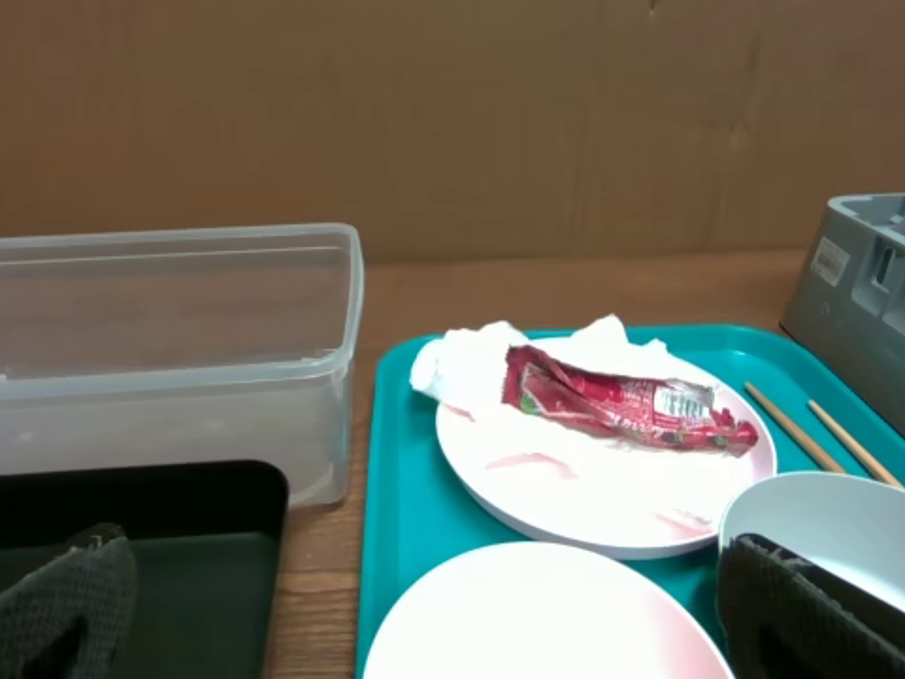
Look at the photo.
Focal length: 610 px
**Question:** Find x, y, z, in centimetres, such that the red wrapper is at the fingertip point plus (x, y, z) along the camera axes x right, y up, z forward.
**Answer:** (12.8, -0.6, 24.2)

